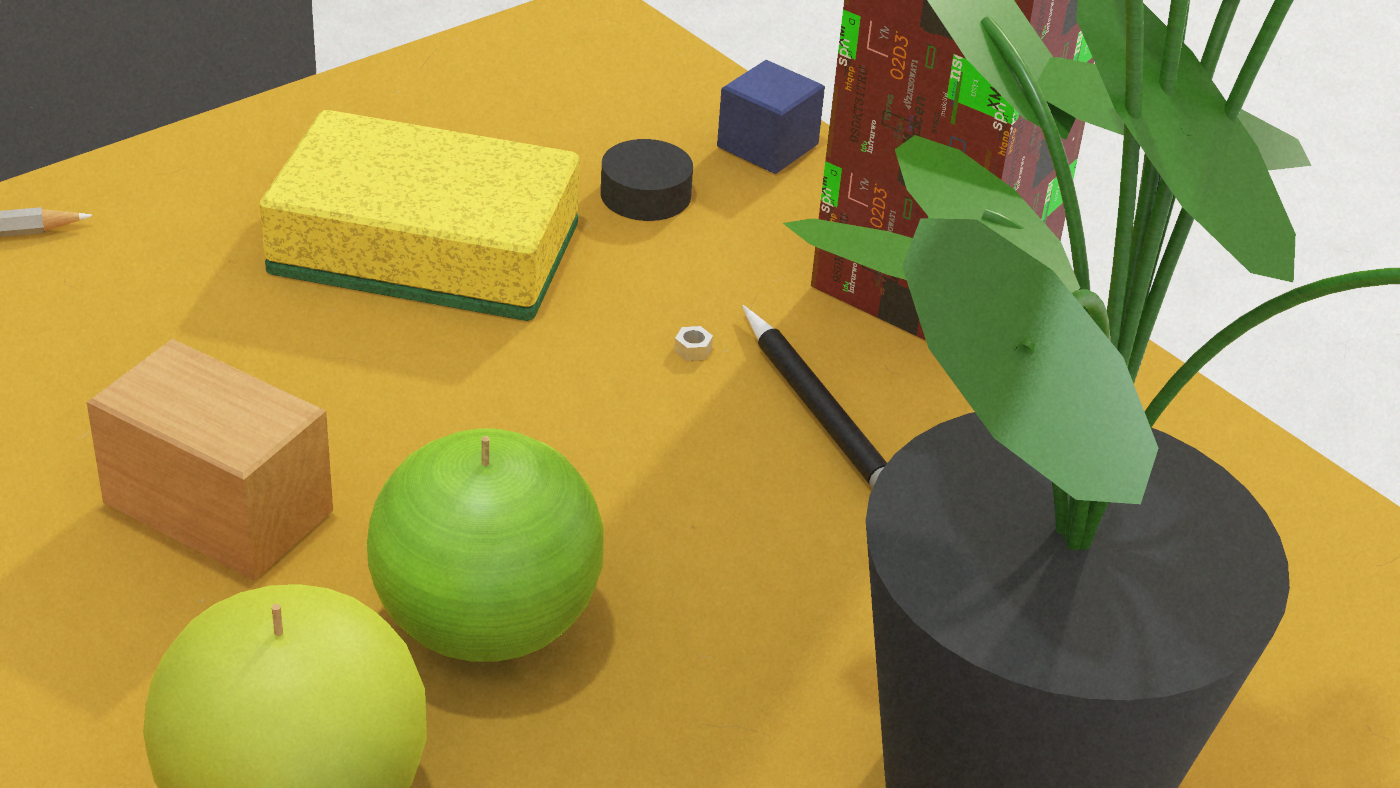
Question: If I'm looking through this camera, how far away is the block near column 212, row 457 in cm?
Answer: Looks like 68.2 cm.

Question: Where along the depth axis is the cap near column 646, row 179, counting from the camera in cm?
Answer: Maybe 87.7 cm.

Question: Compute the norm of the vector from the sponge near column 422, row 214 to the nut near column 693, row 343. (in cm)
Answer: That's roughly 11.6 cm.

